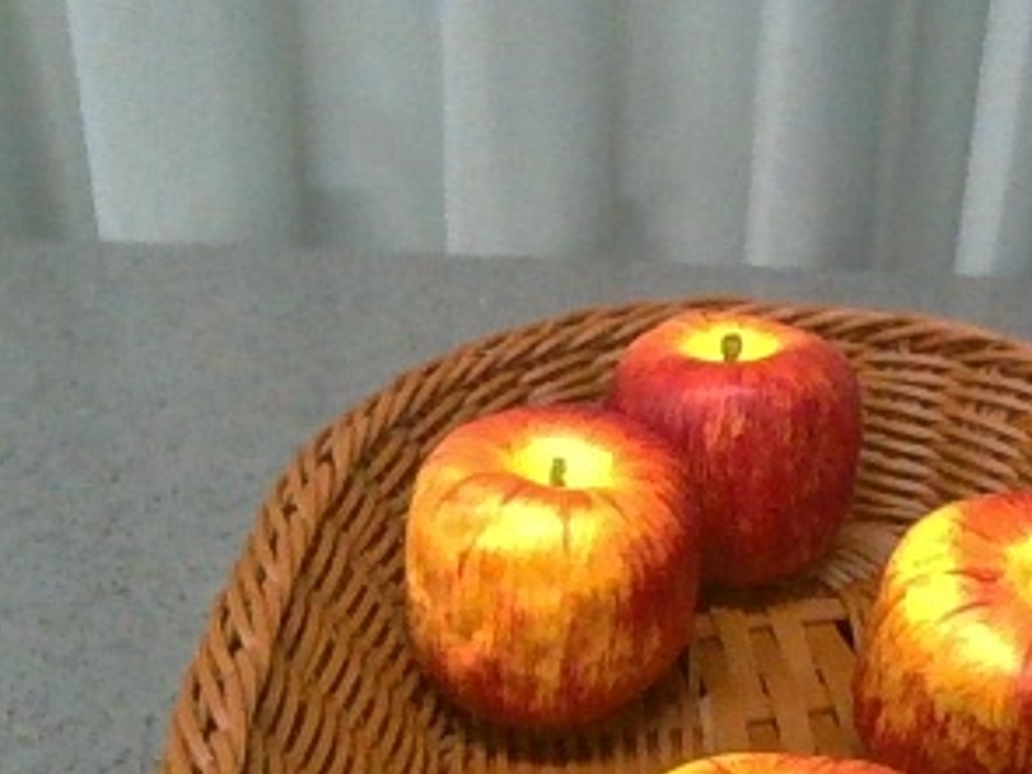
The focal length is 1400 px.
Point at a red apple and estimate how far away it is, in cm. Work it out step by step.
Location: (750, 397)
Endpoints: (692, 314), (825, 556)
Size in the image = sqrt((825 - 692)^2 + (556 - 314)^2) = 276 px
Real size: about 7.4 cm
Distance from the camera = focal length * real size / size in the image = 1400 * 7.4 / 276 = 37.5 cm
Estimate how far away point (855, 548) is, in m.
0.401
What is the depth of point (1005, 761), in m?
0.278
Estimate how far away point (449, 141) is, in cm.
62.7
